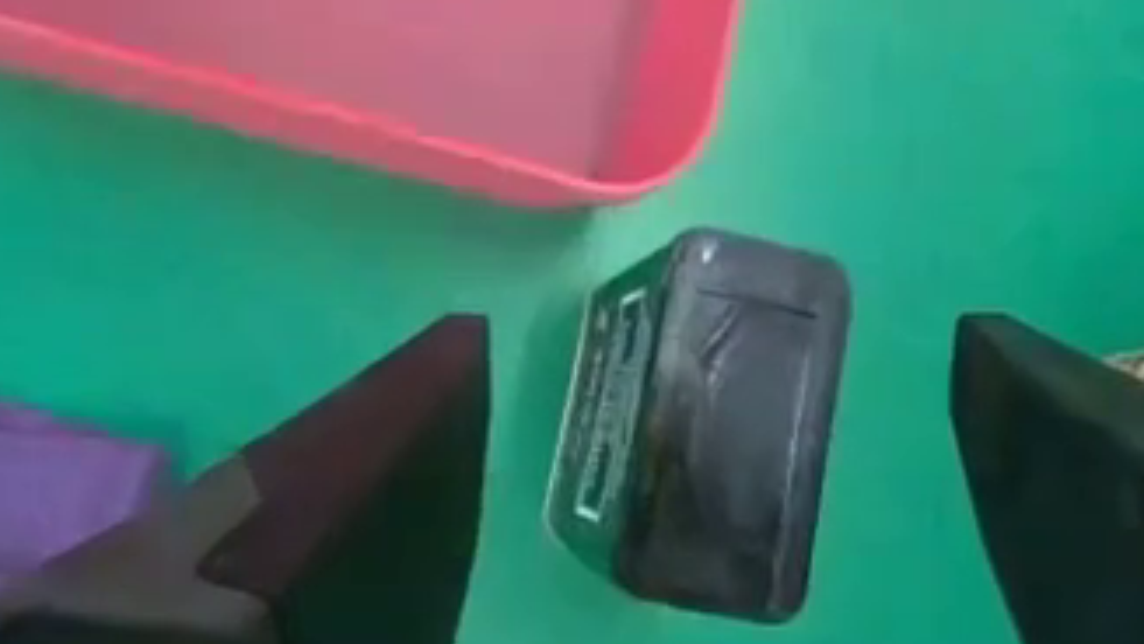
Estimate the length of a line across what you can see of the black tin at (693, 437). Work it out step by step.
Actual span: about 5.8 cm
Opposite edges: (666, 604), (728, 231)
Span in pixels = sqrt((728 - 666)^2 + (604 - 231)^2) = 378 px
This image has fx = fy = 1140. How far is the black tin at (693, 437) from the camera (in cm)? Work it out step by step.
Depth = focal length * actual span / span in pixels = 1140 * 5.8 / 378 = 17.5 cm
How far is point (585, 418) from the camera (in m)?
0.221
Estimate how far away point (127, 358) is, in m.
0.239
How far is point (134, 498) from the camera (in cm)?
22.4
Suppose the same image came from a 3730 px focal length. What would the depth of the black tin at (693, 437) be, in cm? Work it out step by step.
Depth = focal length * actual span / span in pixels = 3730 * 5.8 / 378 = 57.2 cm
